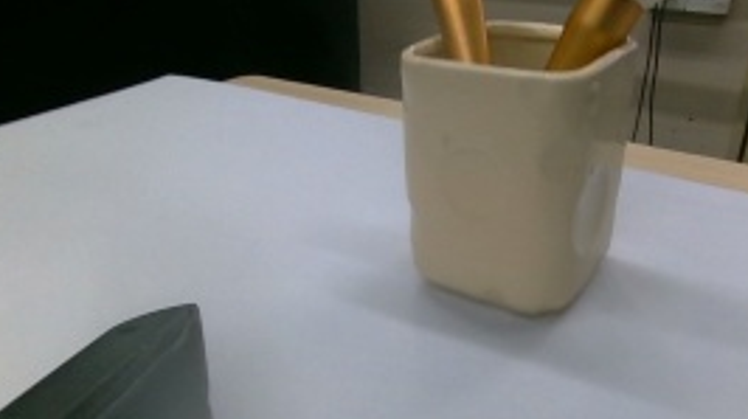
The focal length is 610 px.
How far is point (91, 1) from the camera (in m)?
1.048
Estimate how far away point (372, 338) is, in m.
0.267
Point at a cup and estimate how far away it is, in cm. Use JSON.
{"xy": [518, 125], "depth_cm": 22.3}
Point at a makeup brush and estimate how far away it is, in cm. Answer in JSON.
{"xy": [456, 4], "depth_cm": 25.6}
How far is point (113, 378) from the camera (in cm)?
6.9
